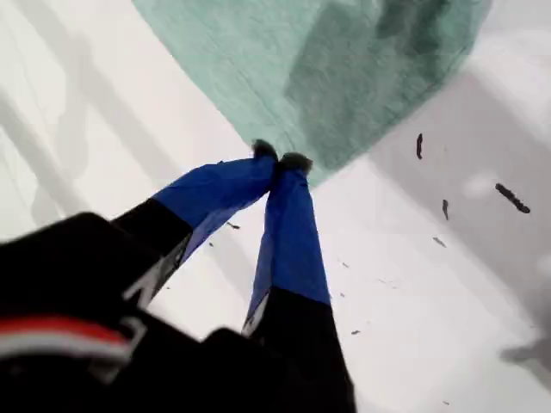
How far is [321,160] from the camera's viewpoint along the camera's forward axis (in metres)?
0.219

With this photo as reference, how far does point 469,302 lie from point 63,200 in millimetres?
374

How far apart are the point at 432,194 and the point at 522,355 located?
8.7 cm

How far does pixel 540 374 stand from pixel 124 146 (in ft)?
0.959

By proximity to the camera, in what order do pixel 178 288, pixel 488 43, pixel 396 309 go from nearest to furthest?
1. pixel 488 43
2. pixel 396 309
3. pixel 178 288

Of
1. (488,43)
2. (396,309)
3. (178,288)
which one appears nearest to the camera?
(488,43)

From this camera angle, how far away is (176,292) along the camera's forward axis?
344 millimetres

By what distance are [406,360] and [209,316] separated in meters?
0.155

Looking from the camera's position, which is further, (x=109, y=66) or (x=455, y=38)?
(x=109, y=66)

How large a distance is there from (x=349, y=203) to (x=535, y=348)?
0.348 feet

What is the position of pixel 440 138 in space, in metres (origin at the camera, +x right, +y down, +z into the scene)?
(0.072, -0.030, 0.182)

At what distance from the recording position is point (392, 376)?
246 mm

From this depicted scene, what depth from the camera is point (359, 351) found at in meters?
0.254

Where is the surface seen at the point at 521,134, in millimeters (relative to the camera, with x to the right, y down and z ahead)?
(96, -28, 165)

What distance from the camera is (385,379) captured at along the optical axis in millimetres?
250

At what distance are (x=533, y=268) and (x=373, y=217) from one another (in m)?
0.072

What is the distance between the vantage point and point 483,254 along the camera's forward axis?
19.2 centimetres

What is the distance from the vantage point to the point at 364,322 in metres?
0.243

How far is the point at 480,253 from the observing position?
19.2 cm

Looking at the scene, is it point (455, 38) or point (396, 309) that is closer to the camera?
point (455, 38)

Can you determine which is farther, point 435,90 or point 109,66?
point 109,66

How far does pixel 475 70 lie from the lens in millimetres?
165

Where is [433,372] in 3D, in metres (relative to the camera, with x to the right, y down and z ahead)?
(0.086, 0.090, 0.229)
